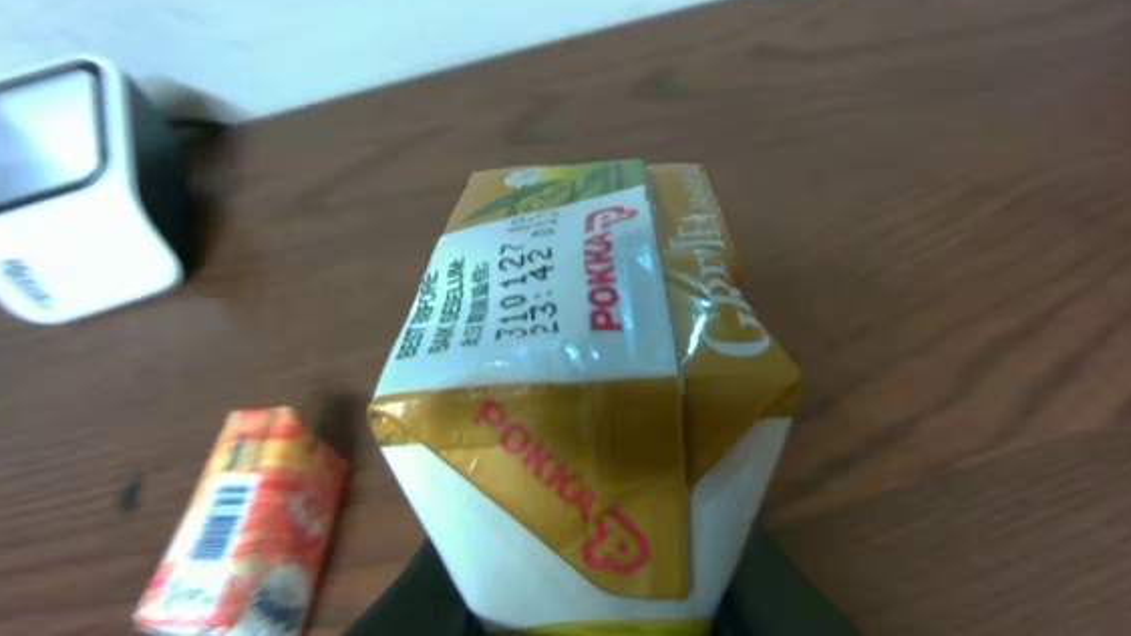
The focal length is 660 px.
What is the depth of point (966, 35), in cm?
40.3
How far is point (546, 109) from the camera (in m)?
0.416
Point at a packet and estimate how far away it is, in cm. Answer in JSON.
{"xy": [584, 401], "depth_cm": 5.4}
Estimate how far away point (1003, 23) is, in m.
0.405
